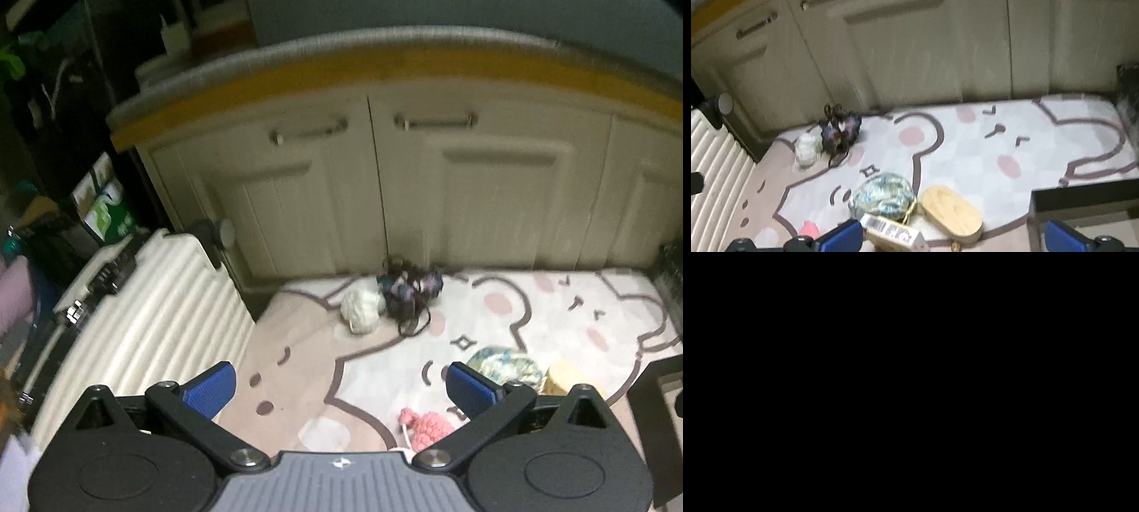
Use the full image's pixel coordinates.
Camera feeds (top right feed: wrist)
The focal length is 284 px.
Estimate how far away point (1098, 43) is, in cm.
41.3
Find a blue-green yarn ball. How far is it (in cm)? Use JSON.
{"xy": [882, 196], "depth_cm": 36.4}
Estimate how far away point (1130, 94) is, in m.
0.384
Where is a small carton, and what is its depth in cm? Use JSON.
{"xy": [896, 236], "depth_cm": 29.5}
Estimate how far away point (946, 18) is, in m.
0.402
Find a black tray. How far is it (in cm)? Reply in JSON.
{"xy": [1101, 192], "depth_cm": 30.0}
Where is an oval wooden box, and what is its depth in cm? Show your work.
Location: (952, 212)
Edge pixels: (941, 227), (964, 198)
Apparent span = sqrt((964 - 941)^2 + (227 - 198)^2) = 37 px
Actual span: about 4.6 cm
Depth = focal length * actual span / apparent span = 284 * 4.6 / 37 = 35.3 cm
